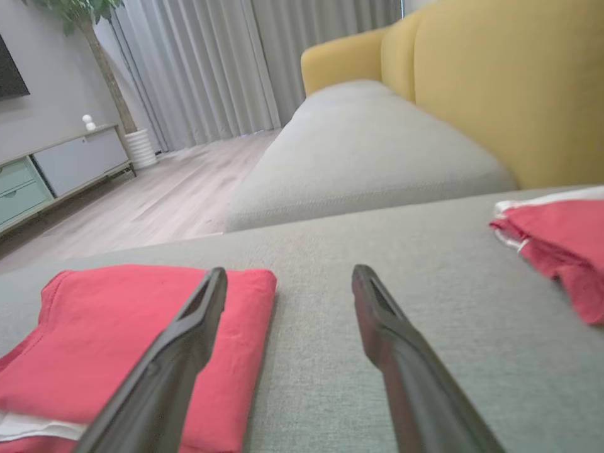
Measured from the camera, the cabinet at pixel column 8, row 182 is 178.1 centimeters away.
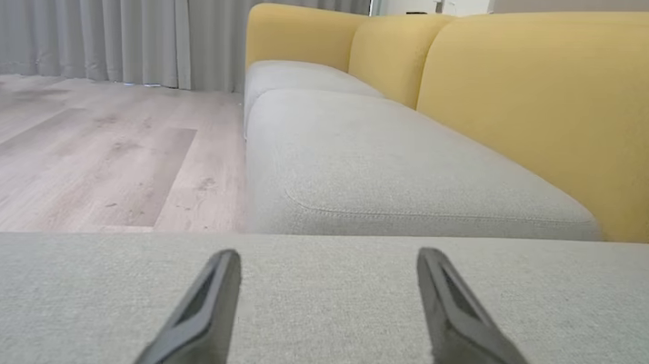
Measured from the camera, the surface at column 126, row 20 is 333.6 centimeters away.
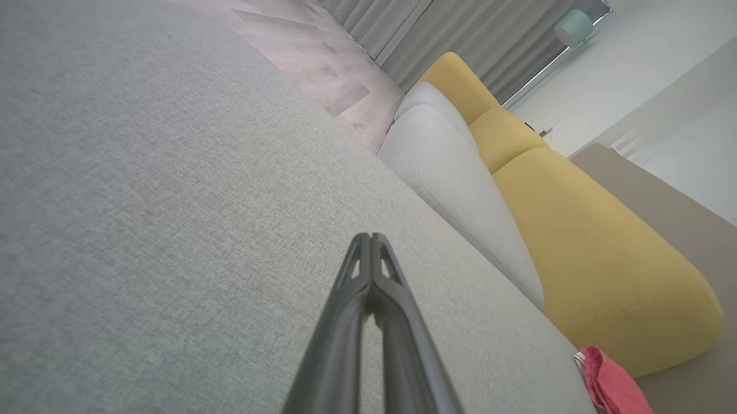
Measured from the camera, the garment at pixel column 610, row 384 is 42.5 centimeters away.
